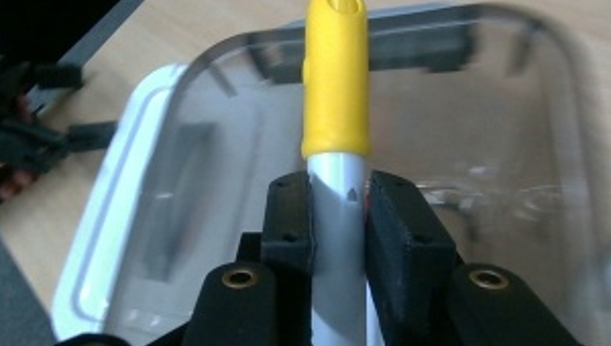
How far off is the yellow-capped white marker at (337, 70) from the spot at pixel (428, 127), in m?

0.207 m

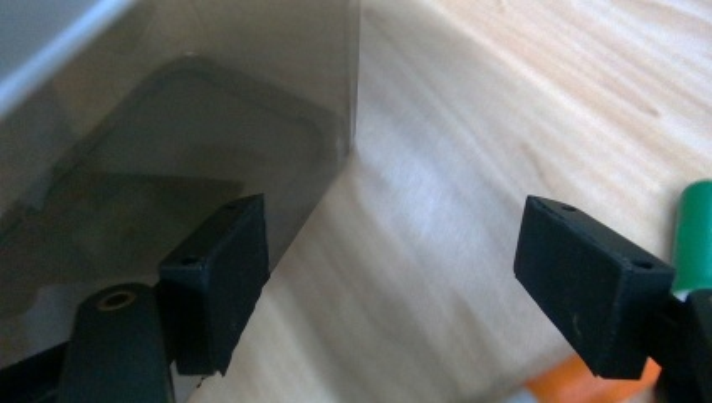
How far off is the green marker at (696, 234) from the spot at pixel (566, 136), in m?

0.059 m

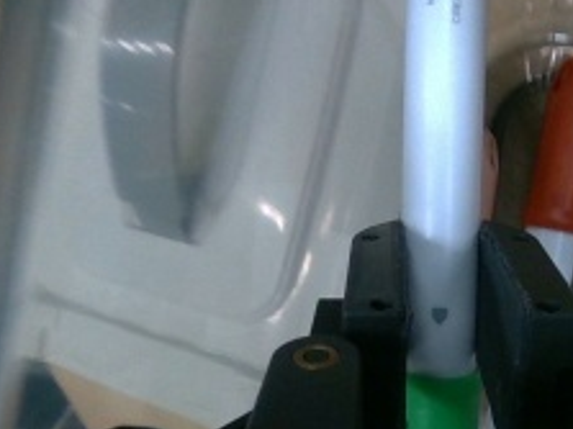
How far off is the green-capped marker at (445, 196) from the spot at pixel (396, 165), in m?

0.077 m

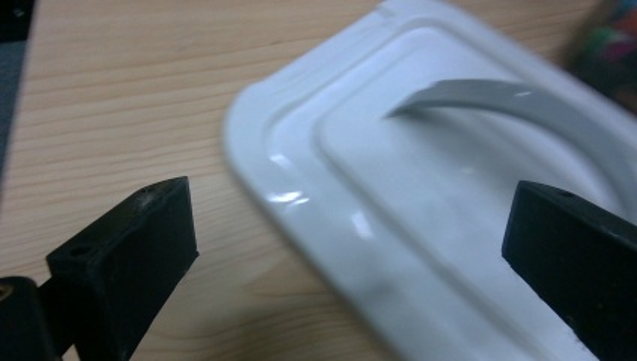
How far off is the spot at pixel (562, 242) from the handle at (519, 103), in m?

0.132 m

